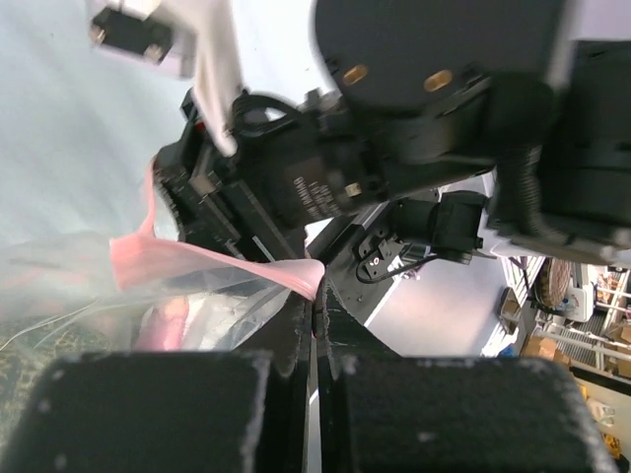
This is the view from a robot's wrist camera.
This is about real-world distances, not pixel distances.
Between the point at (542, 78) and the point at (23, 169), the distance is 31 cm.
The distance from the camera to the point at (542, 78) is 10 cm.
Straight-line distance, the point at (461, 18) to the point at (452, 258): 42 cm.
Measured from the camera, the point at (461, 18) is 10 cm away.
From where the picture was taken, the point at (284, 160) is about 18 cm away.
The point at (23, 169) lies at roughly 27 cm from the camera.
